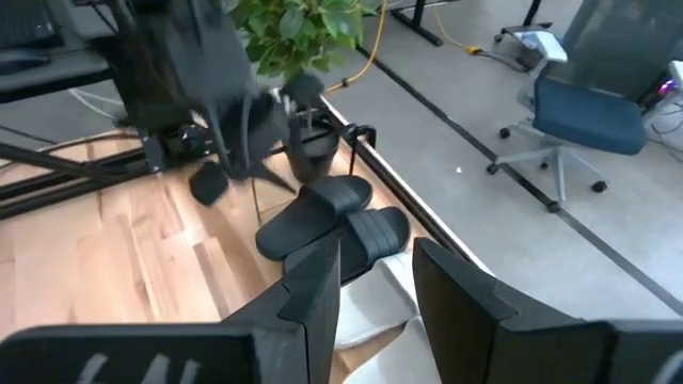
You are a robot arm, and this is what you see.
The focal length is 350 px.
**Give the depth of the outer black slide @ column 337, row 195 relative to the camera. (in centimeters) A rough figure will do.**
The camera is 61 centimeters from the outer black slide @ column 337, row 195.

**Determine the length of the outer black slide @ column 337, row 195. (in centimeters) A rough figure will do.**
Roughly 23 centimeters at its longest.

